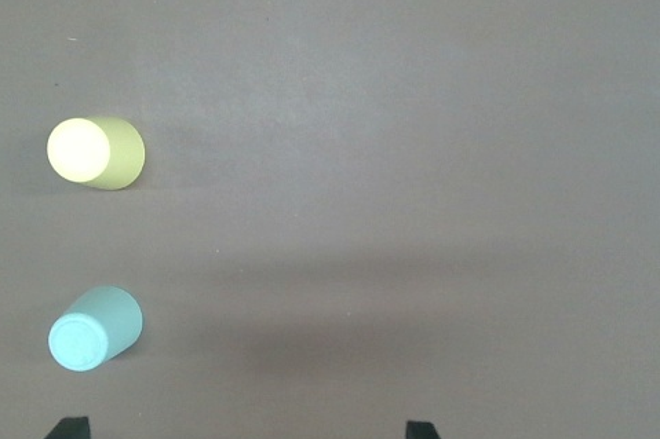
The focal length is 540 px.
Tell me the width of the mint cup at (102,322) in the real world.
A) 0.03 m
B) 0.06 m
B) 0.06 m
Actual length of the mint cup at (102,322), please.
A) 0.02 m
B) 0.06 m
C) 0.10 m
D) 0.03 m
C) 0.10 m
